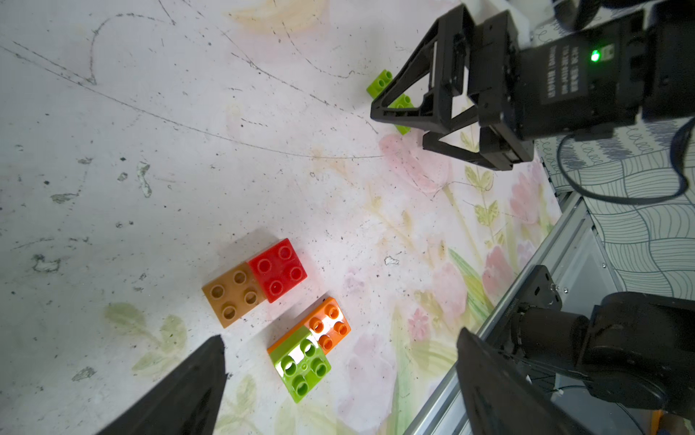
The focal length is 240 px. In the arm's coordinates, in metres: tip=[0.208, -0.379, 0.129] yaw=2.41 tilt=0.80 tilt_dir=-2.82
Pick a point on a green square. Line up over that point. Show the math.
Green square: pixel (300, 363)
Spot straight below the gripper: (278, 306)
Error right in the image ≈ 0.012 m
Error up in the image ≈ -0.034 m
Image right, in the arm's axes = (cos(yaw), sin(yaw)) = (cos(2.41), sin(2.41)) = (-0.744, 0.668)
Image up, in the arm's axes = (-sin(yaw), cos(yaw)) = (-0.668, -0.744)
Move = error right · image right + error up · image up = 0.012 · (-0.744, 0.668) + (-0.034) · (-0.668, -0.744) = (0.014, 0.033) m
New position = tip + move = (0.208, -0.379) + (0.014, 0.033) = (0.222, -0.346) m
Length of the move = √(0.014² + 0.033²) = 0.036 m
Lined up before the move (within 0.02 m)? 0.036 ≥ 0.02, so no
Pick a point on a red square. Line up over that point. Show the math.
Red square: pixel (278, 269)
Spot straight below the gripper: (278, 306)
Error right in the image ≈ -0.008 m
Error up in the image ≈ 0.028 m
Image right, in the arm's axes = (cos(yaw), sin(yaw)) = (cos(2.41), sin(2.41)) = (-0.744, 0.668)
Image up, in the arm's axes = (-sin(yaw), cos(yaw)) = (-0.668, -0.744)
Move = error right · image right + error up · image up = -0.008 · (-0.744, 0.668) + 0.028 · (-0.668, -0.744) = (-0.013, -0.026) m
New position = tip + move = (0.208, -0.379) + (-0.013, -0.026) = (0.195, -0.405) m
Length of the move = √((-0.013)² + (-0.026)²) = 0.029 m
Lined up before the move (within 0.02 m)? 0.029 ≥ 0.02, so no
